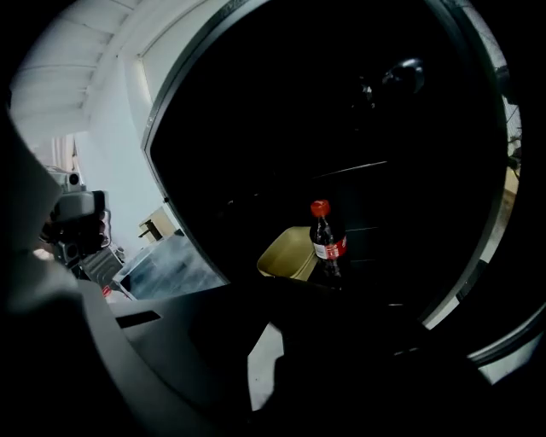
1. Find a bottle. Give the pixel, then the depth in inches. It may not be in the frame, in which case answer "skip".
(326, 242), 7.6 inches
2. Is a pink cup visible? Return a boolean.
False
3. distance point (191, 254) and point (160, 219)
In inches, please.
15.2
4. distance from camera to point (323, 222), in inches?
7.5
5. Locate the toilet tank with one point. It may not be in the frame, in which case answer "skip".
skip
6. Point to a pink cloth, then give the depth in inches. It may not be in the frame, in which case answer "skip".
skip
